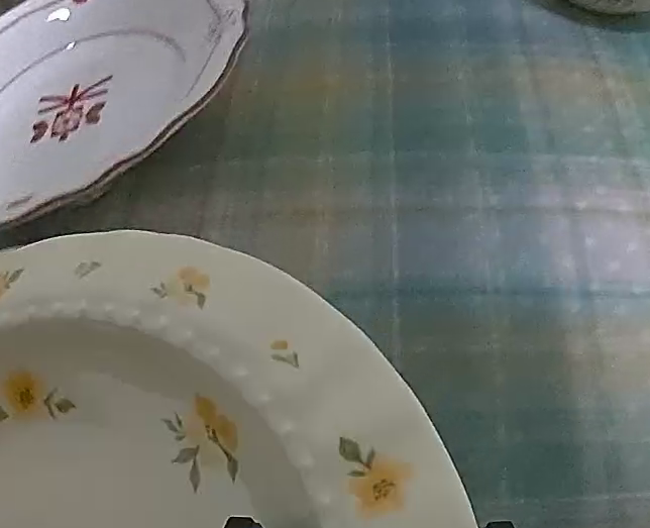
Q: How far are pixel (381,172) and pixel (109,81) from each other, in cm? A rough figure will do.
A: Approx. 14 cm.
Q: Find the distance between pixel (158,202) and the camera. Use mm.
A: Approx. 231 mm.
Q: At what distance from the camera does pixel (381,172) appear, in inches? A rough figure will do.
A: Approx. 9 in.
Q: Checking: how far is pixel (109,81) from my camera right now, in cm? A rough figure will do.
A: Approx. 27 cm.
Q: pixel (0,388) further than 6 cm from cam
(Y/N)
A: Y.
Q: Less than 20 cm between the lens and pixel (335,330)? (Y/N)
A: Y.
